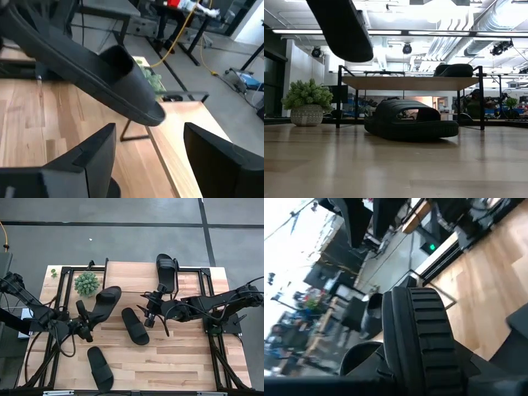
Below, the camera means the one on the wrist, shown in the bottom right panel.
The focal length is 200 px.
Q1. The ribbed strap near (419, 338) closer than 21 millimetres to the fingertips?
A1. no

